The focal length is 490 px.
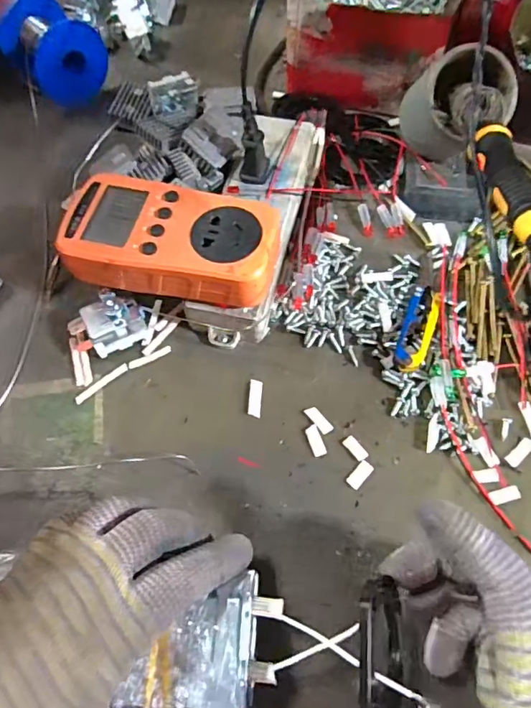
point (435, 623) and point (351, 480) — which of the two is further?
point (351, 480)

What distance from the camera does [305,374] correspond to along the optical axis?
32.1 cm

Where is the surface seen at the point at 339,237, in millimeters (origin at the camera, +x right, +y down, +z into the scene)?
(55, -87, 366)

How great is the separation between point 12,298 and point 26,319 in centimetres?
2.2

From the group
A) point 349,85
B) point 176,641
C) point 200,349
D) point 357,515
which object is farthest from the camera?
point 349,85

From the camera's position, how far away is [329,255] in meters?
0.358

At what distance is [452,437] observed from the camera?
0.300 m

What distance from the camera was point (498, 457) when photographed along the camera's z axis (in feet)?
0.973

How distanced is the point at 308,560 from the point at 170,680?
0.294 feet

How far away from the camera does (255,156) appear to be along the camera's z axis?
337 mm

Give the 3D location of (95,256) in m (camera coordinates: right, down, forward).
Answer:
(-0.098, -0.056, 0.284)

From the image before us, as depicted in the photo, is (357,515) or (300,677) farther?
(357,515)

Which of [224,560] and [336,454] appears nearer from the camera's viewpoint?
[224,560]

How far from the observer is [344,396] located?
314mm

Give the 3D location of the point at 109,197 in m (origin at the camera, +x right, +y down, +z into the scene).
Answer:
(-0.097, -0.097, 0.303)

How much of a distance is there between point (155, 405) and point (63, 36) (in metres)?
0.305

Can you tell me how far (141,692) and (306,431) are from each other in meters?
0.156

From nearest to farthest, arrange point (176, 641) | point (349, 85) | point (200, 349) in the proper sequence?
1. point (176, 641)
2. point (200, 349)
3. point (349, 85)

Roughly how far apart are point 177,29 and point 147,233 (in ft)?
1.039

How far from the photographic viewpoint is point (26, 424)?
0.996 feet

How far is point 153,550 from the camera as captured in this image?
22.3 centimetres

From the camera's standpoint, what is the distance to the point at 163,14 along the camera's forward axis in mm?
478

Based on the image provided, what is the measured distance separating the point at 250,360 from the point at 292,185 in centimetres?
13.1
